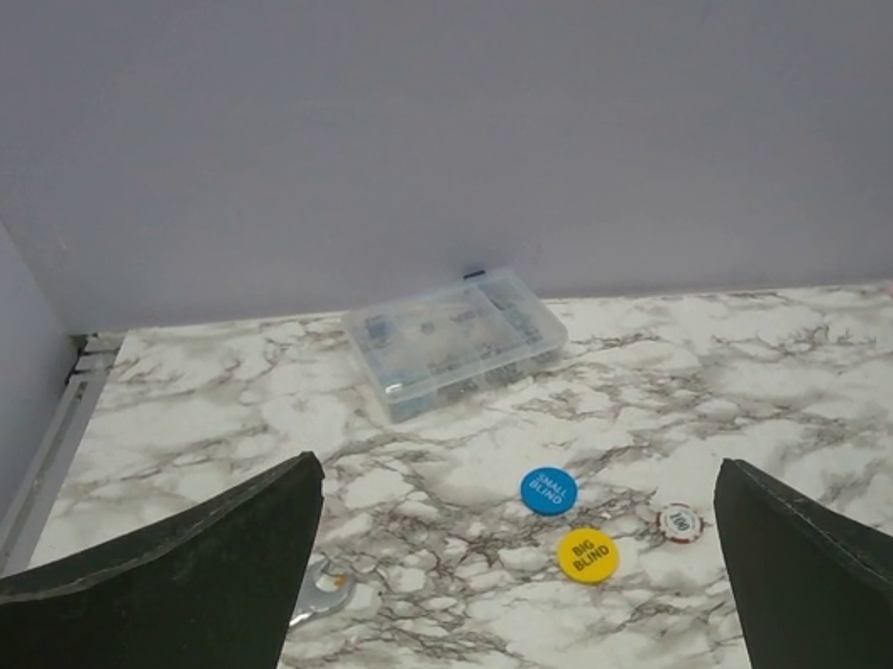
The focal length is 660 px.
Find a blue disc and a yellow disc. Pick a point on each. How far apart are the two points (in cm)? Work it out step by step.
Blue disc: pixel (550, 490), depth ≈ 58.4 cm
Yellow disc: pixel (587, 554), depth ≈ 53.9 cm
Gap in the image plane ≈ 5.5 cm
Depth gap = 58.4 - 53.9 = 4.5 cm
Straight-line distance = sqrt(gap in the image plane^2 + depth gap^2) = sqrt(5.5^2 + 4.5^2) = 7.1 cm
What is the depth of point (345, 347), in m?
0.71
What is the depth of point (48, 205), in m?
0.61
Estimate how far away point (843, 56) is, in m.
0.65
